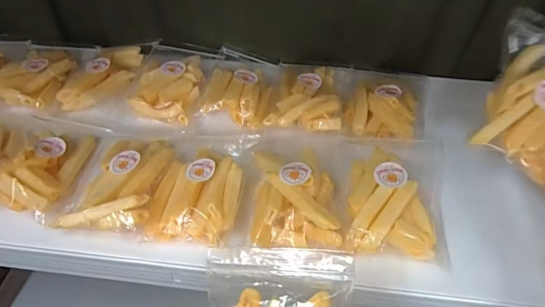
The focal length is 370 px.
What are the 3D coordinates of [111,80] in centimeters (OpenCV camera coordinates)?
(-20.1, -9.2, 46.1)

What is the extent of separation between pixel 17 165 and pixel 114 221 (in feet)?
0.385

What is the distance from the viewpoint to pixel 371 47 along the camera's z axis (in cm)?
48.4

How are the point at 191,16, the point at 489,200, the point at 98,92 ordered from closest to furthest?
the point at 489,200 < the point at 98,92 < the point at 191,16

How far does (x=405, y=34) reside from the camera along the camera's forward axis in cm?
46.5

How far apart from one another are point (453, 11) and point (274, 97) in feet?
0.770

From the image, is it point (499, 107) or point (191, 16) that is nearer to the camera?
point (499, 107)

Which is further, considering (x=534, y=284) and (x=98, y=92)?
(x=98, y=92)

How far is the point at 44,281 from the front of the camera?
2.563 ft

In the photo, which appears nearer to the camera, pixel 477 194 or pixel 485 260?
pixel 485 260

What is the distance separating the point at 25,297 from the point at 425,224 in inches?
31.29

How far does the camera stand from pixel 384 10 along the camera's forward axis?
45.9 centimetres

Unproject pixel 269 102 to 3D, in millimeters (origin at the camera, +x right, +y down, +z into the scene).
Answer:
(-3, -62, 439)

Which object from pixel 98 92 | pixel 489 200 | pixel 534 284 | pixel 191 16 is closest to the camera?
pixel 534 284

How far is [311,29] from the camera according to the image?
497mm

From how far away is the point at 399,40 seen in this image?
471mm

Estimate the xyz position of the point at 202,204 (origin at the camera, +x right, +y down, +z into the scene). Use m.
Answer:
(-0.065, 0.047, 0.342)

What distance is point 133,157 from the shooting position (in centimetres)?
35.9

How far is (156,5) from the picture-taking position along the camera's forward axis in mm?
497

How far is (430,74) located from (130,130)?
0.386 m

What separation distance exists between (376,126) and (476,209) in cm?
13.1

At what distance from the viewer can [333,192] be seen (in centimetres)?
36.5

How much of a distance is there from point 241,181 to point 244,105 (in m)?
0.102
